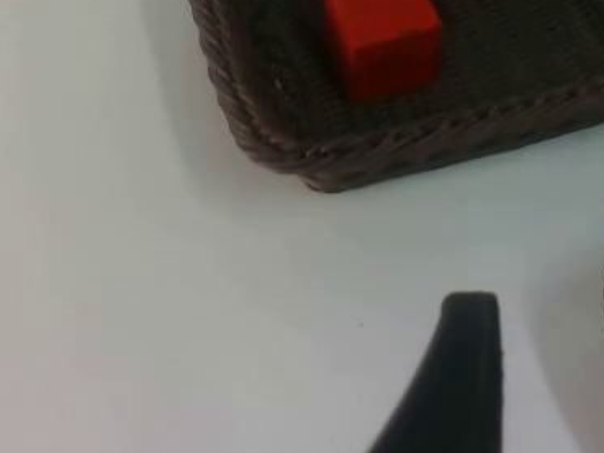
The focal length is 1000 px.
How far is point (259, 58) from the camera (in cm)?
55.2
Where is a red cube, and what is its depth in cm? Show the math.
Position in the image: (385, 28)
Endpoints: (331, 43), (437, 16)
Span in pixels = √((437 − 331)² + (43 − 16)²) = 109 px
True span ≈ 5.8 cm
Distance = focal length × true span ÷ span in pixels = 1000 × 5.8 ÷ 109 = 53.2 cm
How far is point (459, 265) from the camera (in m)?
0.508
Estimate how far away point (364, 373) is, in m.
0.468
